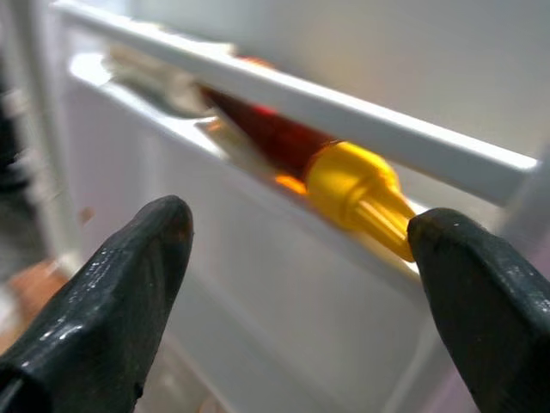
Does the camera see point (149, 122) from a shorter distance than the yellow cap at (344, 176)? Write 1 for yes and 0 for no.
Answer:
0
